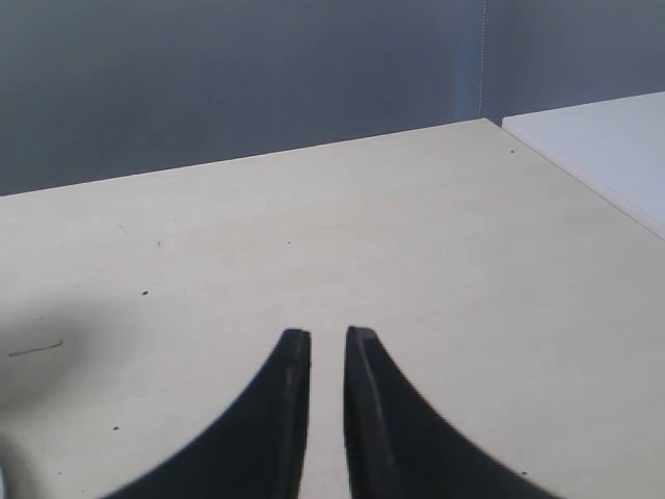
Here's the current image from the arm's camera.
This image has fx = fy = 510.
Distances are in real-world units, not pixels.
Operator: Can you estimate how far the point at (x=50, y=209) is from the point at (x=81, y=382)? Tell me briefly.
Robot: Around 0.332 m.
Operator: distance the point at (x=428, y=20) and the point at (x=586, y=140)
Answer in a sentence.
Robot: They're about 0.320 m apart.
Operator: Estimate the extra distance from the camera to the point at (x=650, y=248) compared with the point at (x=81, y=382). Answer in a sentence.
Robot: Depth difference is 0.083 m.
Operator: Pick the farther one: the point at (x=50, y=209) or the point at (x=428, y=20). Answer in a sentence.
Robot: The point at (x=428, y=20) is the farther one.
